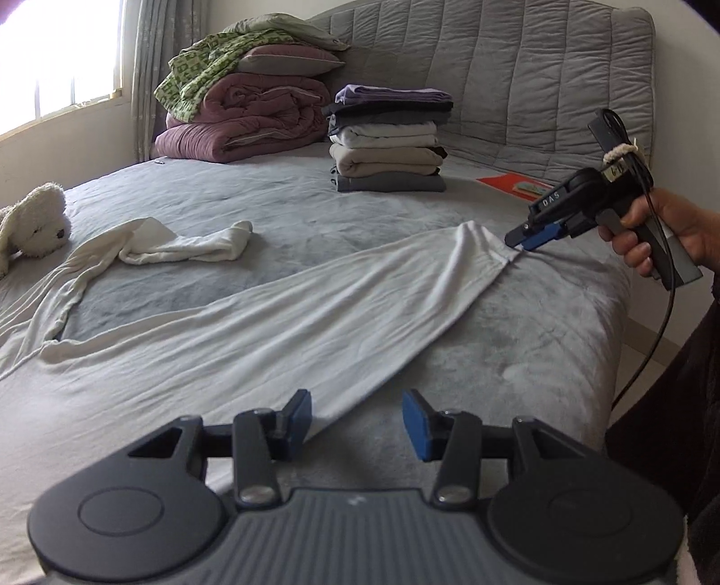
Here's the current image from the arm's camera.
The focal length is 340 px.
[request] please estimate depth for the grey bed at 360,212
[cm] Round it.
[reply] 44
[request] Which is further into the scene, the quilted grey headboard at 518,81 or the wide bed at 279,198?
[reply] quilted grey headboard
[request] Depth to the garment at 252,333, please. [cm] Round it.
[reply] 22
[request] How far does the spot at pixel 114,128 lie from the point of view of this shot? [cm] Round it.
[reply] 159
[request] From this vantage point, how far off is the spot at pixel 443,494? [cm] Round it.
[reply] 6
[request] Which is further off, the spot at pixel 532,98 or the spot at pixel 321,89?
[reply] spot at pixel 321,89
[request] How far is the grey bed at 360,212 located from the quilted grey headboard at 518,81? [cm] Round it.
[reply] 69
